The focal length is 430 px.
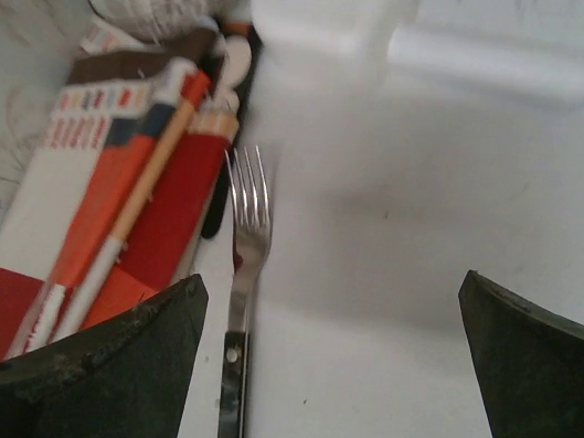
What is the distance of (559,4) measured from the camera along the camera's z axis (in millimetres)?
218

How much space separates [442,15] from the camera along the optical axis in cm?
24.3

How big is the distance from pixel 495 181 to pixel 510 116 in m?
0.04

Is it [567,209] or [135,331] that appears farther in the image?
[567,209]

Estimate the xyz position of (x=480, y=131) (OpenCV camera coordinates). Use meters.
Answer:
(0.096, -0.044, 0.216)

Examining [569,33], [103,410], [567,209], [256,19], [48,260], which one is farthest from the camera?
[48,260]

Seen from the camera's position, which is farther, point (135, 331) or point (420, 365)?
point (420, 365)

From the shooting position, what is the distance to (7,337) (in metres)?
0.28

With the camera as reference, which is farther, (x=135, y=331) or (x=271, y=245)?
(x=271, y=245)

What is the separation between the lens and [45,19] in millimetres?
337

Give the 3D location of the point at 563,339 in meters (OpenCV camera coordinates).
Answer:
(0.054, 0.024, 0.083)

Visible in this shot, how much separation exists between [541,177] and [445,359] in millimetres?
96

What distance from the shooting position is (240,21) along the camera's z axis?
0.28m

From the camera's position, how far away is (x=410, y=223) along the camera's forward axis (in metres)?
0.22

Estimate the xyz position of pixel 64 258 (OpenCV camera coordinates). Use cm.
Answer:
(-13.5, 2.4, 25.9)

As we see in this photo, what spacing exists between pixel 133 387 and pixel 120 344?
0.01m

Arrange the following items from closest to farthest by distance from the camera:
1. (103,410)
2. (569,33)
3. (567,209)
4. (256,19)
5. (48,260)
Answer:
1. (103,410)
2. (567,209)
3. (569,33)
4. (256,19)
5. (48,260)

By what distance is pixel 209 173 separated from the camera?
0.25 m

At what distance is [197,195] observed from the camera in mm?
246

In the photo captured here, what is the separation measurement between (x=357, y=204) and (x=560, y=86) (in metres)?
0.11

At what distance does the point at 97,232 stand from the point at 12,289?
0.09 m

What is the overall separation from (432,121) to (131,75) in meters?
0.21

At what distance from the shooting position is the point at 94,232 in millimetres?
253
